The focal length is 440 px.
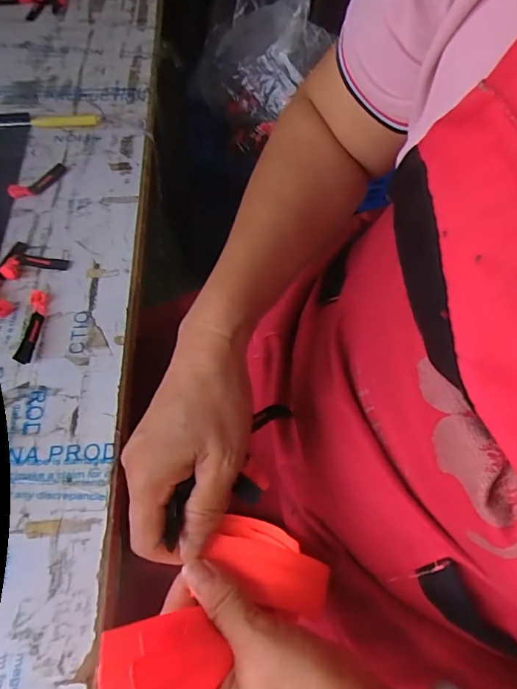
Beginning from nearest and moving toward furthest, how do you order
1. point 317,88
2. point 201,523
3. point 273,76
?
point 201,523 → point 317,88 → point 273,76

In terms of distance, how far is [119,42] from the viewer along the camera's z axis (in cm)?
59.5

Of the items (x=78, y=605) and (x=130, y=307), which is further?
(x=130, y=307)

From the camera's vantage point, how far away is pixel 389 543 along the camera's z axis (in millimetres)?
279

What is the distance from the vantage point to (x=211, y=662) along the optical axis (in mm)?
215

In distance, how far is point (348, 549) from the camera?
0.304m

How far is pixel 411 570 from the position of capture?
271 mm

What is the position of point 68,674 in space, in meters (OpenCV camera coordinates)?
(-0.113, 0.196, 0.266)

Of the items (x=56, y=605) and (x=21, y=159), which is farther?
(x=21, y=159)

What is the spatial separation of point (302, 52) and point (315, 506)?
0.667 m

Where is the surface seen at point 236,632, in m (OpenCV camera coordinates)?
(-0.011, 0.142, 0.219)

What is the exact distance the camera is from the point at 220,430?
0.796 feet

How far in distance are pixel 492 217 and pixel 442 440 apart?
0.111 m

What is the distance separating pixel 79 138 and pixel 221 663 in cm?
51.6

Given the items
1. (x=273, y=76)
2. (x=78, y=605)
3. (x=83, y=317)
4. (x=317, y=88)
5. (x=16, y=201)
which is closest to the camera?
(x=78, y=605)

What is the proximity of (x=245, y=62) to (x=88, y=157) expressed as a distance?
1.100 feet

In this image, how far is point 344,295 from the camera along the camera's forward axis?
33.5cm

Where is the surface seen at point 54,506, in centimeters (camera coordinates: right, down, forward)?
(-14.3, 11.4, 31.2)

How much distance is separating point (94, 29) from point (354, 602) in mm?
743

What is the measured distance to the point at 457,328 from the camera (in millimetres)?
176

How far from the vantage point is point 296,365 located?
35.6 cm

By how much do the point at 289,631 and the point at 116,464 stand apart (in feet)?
0.558

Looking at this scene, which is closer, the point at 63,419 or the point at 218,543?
the point at 218,543
